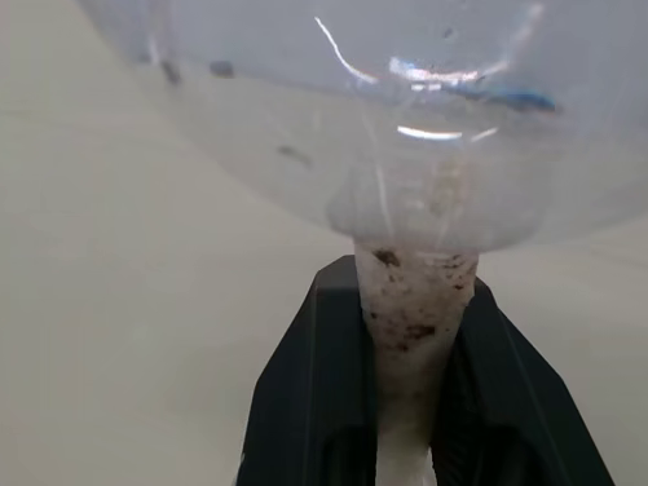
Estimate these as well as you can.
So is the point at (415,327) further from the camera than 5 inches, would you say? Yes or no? no
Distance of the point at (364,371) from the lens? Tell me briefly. Along the camera's viewing axis, the point at (364,371) is 6.1 centimetres out.
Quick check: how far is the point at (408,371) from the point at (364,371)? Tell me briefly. The distance of the point at (408,371) from the point at (364,371) is about 0.9 centimetres.
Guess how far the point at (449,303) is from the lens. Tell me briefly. The point at (449,303) is at a depth of 6.3 centimetres.
